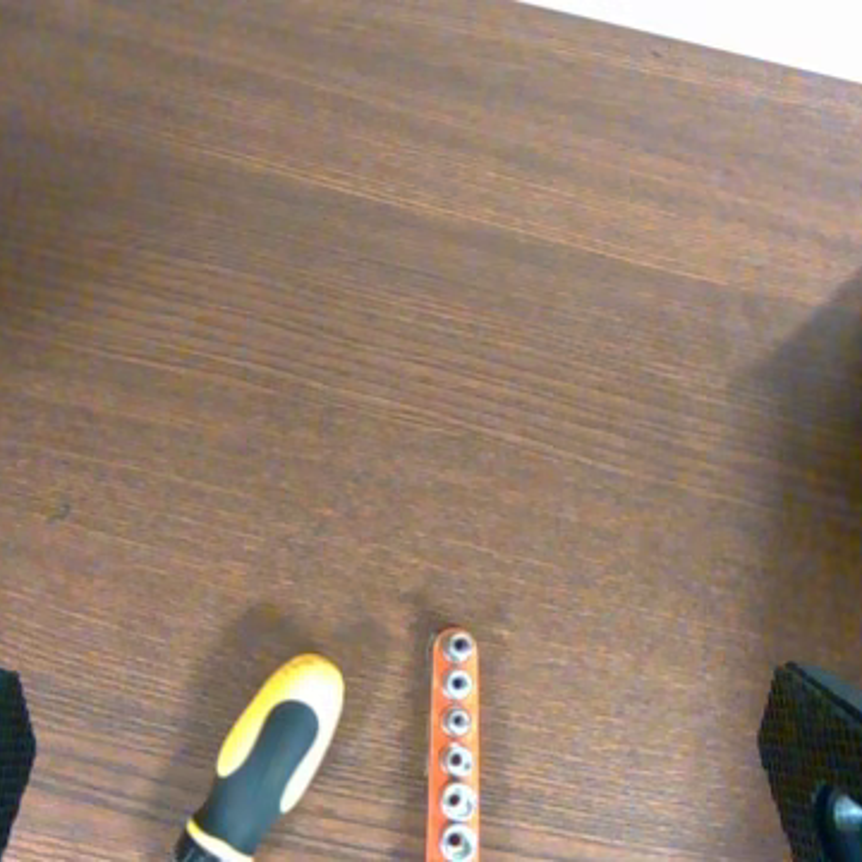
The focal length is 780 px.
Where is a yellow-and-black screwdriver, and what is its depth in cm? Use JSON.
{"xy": [274, 745], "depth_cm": 24.7}
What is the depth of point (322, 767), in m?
0.272
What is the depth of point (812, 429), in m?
0.338
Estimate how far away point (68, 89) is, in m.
0.369
